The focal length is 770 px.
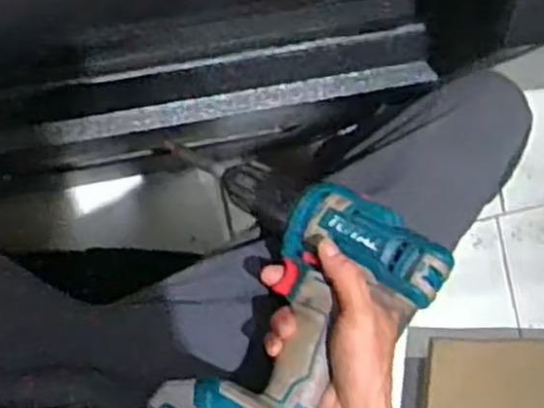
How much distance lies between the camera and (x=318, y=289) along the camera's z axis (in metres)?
0.543

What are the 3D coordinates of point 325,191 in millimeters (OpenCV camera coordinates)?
(38, -8, 560)

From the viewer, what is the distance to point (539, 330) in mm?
1164

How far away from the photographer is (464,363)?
1082 millimetres

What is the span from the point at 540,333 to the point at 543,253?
0.120 m

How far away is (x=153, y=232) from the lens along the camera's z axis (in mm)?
1074

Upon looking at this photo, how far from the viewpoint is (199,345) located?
0.586 meters

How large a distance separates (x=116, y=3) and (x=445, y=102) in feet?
0.874

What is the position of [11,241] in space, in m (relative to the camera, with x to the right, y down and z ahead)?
(-0.354, 0.052, 1.026)

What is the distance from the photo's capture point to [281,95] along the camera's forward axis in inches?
21.88

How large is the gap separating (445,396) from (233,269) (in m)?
0.608

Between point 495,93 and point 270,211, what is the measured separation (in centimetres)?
20.0

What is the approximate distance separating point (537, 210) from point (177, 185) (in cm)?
54.1

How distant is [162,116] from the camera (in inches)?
21.11

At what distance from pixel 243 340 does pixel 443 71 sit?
246 mm

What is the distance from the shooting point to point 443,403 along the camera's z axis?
108.7cm

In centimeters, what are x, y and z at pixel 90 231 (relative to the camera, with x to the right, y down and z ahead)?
(-25.0, 3.9, 104.9)

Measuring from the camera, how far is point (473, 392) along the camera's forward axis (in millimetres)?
1100
